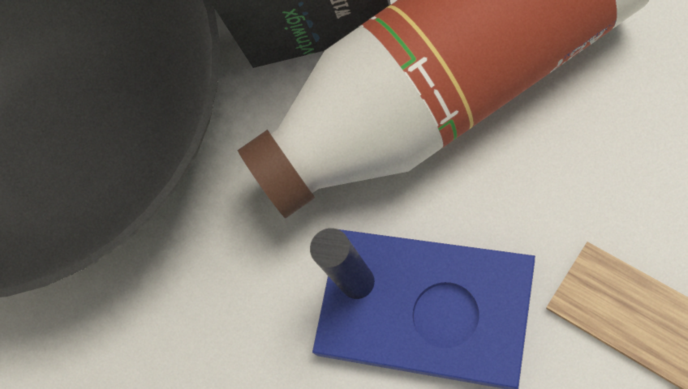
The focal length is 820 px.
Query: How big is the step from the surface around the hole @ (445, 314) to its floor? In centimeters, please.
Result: 0.3 centimetres.
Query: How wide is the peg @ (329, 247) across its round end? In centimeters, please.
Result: 1.3 centimetres.
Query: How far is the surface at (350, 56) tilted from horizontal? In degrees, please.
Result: 18 deg.
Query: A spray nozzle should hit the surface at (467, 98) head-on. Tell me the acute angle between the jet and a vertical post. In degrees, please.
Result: 64 deg.
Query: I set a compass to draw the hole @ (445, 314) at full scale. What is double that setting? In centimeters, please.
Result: 2.3 centimetres.
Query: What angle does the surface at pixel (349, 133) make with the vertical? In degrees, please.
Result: 49 deg.
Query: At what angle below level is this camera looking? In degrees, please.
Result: 67 deg.
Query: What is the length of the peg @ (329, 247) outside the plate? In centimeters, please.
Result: 4.6 centimetres.
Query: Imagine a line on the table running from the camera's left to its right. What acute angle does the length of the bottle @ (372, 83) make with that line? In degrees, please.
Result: 33 deg.
